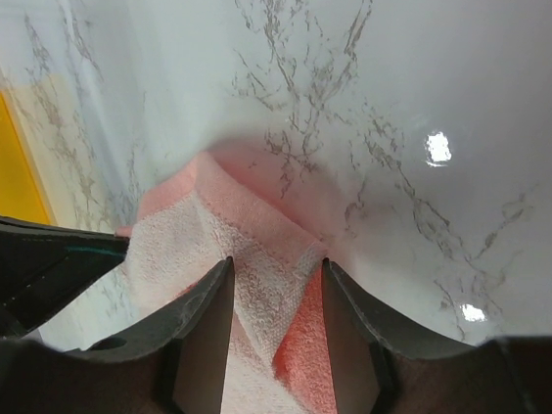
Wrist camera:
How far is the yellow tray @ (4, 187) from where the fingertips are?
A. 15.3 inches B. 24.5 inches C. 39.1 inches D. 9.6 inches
A. 15.3 inches

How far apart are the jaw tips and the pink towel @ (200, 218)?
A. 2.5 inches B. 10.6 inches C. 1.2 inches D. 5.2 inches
A. 2.5 inches

